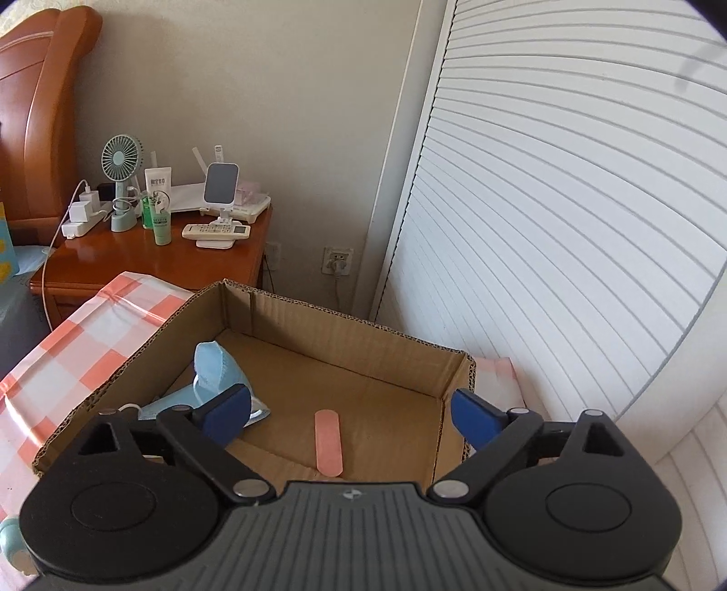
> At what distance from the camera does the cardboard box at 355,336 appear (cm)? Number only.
30.9
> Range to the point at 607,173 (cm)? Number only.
24.2
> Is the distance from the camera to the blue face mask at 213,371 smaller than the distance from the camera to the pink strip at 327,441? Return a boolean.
True
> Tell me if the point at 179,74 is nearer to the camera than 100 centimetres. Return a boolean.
True
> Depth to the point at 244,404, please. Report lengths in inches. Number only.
4.9
